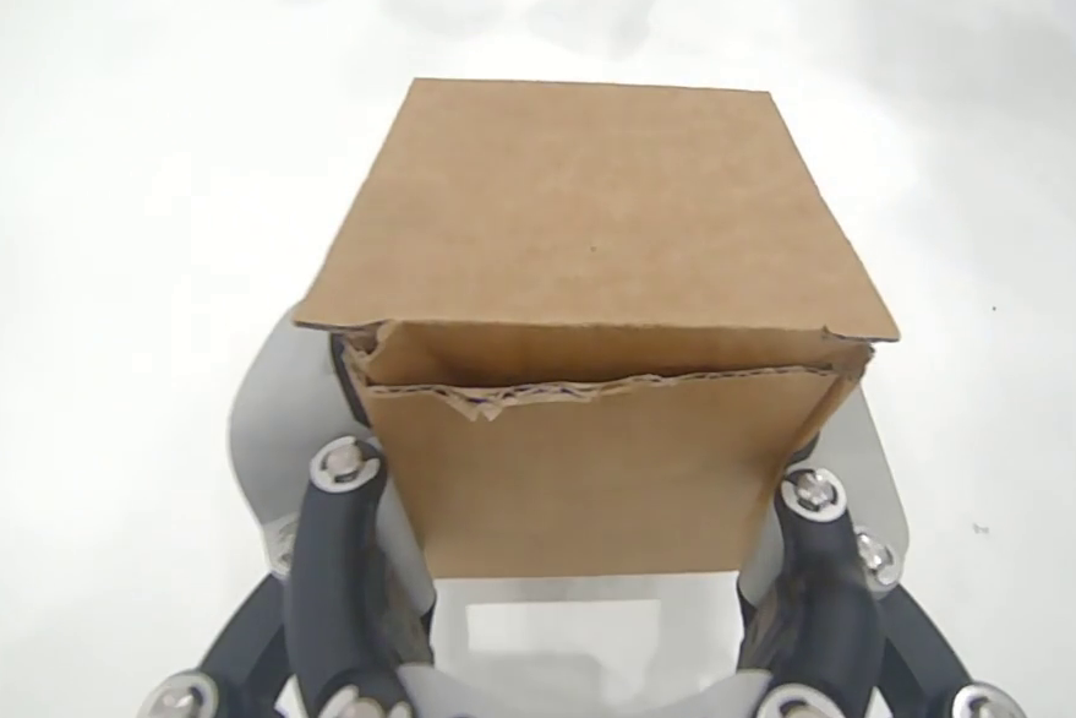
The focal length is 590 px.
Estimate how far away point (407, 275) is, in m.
0.09
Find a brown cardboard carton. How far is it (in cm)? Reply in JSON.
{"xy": [599, 308], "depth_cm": 8.4}
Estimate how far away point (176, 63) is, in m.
0.26
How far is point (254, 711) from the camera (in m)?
0.08
